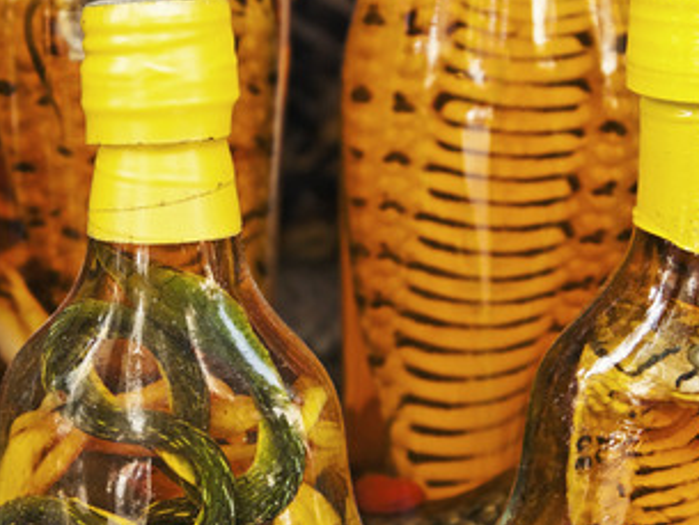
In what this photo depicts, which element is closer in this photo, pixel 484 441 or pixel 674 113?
pixel 674 113

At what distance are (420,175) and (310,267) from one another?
0.14 metres

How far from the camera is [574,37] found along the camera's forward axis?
500mm

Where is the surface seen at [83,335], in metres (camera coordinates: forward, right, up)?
(0.44, -0.06, -0.02)

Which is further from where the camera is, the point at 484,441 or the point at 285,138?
the point at 285,138

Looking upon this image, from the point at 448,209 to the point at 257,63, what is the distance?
62mm

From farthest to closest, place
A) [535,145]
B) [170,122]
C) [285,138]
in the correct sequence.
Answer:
[285,138] > [535,145] > [170,122]

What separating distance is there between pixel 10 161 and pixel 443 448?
13 cm

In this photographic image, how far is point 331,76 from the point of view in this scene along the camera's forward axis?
2.05ft

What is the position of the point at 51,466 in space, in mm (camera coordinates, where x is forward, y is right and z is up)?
(435, -62, -43)

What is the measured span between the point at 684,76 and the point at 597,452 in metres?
0.08

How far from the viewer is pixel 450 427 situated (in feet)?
1.70

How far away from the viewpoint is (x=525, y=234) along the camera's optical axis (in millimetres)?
503

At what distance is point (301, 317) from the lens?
2.07 ft

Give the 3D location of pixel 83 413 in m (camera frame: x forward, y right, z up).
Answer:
(0.43, -0.06, -0.03)

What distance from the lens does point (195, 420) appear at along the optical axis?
1.42ft

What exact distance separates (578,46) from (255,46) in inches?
3.2

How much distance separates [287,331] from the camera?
0.45 metres

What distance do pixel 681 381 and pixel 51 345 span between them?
13cm

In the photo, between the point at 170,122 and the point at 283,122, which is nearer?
the point at 170,122

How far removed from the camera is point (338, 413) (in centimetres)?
46

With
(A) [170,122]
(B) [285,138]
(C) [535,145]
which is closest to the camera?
(A) [170,122]

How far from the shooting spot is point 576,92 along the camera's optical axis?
0.50m
